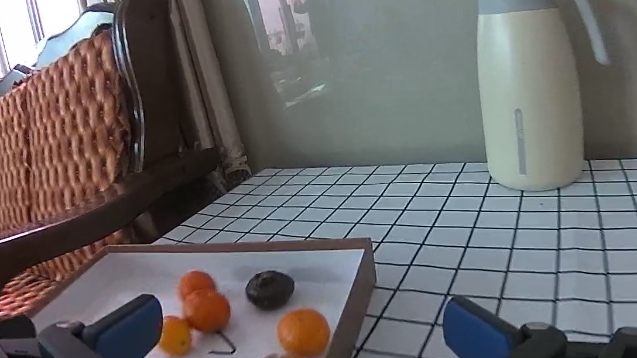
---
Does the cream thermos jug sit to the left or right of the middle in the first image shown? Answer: right
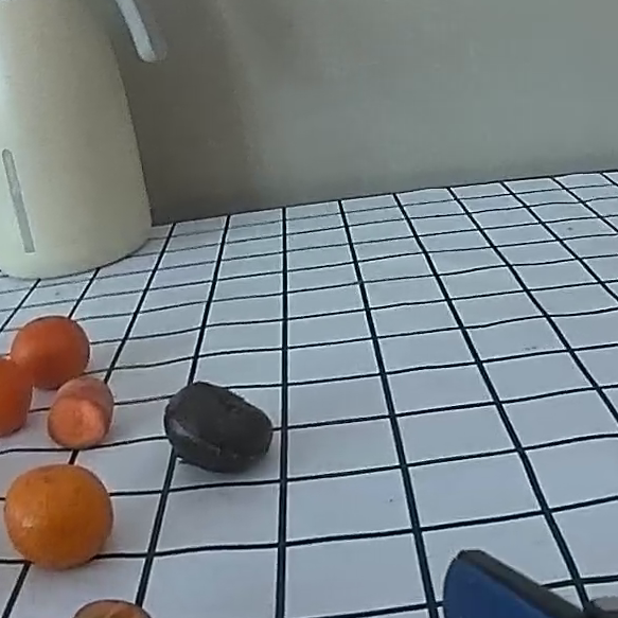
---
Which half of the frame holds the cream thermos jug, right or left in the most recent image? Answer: left
